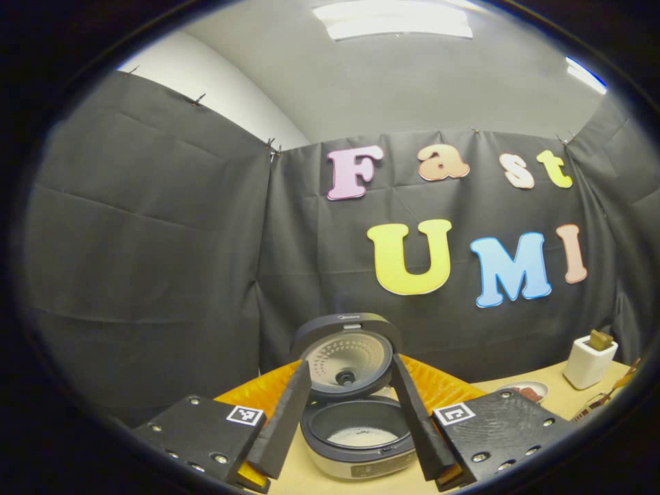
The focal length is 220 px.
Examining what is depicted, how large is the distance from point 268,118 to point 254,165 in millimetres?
1365

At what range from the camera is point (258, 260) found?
104.5 cm

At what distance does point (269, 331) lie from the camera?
36.41 inches

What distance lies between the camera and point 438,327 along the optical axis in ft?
2.348

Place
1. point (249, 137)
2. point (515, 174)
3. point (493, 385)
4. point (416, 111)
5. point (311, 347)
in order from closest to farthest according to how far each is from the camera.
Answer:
point (311, 347), point (493, 385), point (515, 174), point (249, 137), point (416, 111)

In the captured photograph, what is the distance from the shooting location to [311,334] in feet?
1.215

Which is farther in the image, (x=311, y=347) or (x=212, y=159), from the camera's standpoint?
(x=212, y=159)

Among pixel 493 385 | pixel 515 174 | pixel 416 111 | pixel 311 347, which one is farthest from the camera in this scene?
pixel 416 111

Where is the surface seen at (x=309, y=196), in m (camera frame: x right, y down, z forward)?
(-0.105, -0.289, 1.079)

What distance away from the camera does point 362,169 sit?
1030 mm

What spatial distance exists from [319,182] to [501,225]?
2.981ft

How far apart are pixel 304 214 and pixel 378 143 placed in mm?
610

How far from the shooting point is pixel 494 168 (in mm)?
782

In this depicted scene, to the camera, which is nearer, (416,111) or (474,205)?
(474,205)

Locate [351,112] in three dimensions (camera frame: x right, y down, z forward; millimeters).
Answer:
(222, -1906, 2234)

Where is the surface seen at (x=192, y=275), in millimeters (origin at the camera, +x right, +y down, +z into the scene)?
(-533, 119, 724)

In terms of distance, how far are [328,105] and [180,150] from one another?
214.4 cm

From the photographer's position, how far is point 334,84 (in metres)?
1.762

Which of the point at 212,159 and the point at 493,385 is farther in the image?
the point at 212,159

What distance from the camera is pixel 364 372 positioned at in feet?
1.334

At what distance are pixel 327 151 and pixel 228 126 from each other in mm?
619

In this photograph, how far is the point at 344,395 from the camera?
1.201ft

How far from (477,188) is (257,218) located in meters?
1.091
